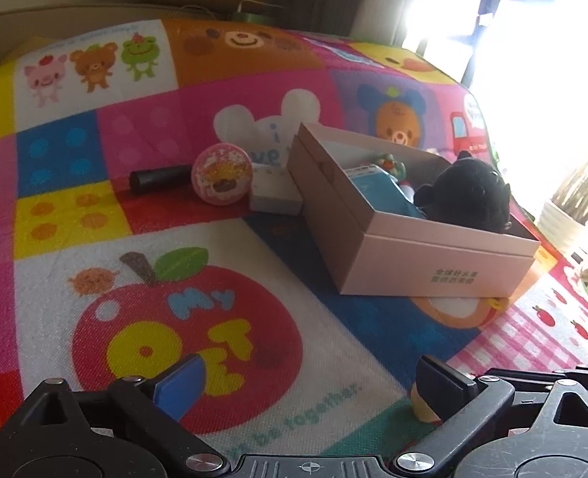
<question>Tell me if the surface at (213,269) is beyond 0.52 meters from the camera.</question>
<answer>No</answer>
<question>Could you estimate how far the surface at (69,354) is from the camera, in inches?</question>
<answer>6.0 inches</answer>
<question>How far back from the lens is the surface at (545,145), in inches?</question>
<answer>69.8 inches</answer>
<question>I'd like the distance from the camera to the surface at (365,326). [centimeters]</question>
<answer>22.8 centimeters</answer>
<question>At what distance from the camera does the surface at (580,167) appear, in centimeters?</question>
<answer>130.9 centimeters</answer>
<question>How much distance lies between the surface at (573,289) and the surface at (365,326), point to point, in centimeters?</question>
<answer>42.2 centimeters</answer>
